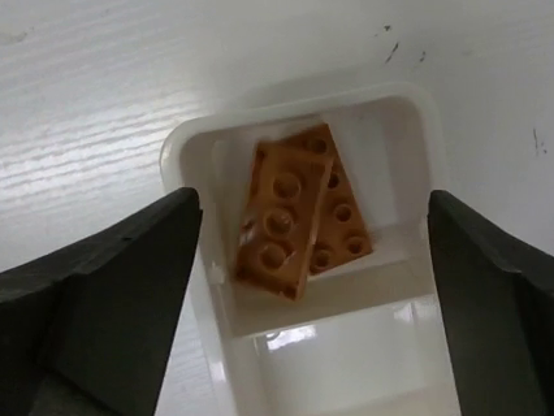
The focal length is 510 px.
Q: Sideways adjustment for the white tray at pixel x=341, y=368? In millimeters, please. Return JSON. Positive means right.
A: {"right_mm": 11}
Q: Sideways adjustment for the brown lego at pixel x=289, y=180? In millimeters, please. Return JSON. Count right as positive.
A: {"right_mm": -12}
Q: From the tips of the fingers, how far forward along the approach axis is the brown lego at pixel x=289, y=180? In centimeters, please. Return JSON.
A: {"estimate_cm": 4.4}
